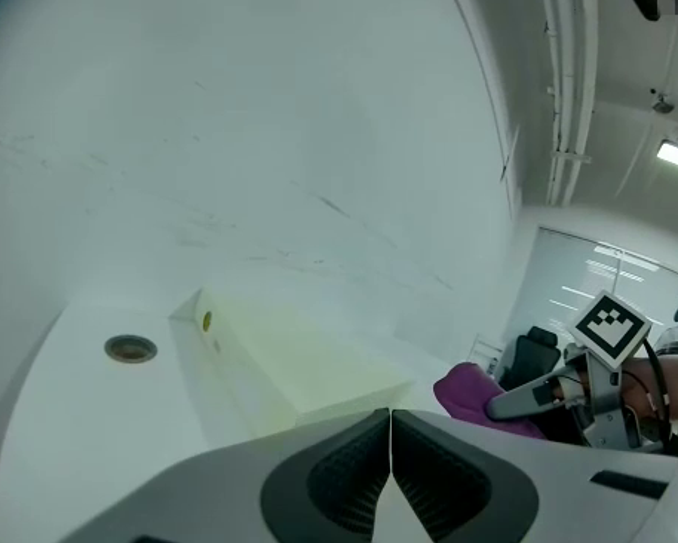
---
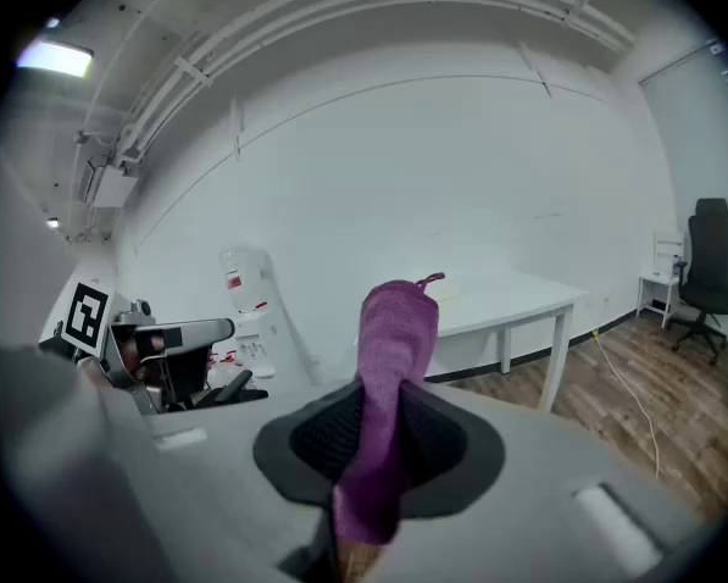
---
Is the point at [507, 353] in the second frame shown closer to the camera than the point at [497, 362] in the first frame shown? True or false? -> True
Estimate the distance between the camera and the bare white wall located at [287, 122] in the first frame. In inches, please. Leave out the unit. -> 16.3
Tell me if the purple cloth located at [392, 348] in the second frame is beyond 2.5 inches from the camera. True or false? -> True
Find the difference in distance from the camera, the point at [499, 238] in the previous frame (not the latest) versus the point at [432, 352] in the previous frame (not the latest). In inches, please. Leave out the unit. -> 21.1
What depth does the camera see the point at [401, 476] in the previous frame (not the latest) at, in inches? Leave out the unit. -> 3.0
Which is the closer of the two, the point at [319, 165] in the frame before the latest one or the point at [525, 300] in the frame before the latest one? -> point at [319, 165] in the frame before the latest one
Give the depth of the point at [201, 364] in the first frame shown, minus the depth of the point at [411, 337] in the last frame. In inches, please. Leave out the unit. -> 6.3
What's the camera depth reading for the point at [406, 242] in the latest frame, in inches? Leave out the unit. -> 43.2
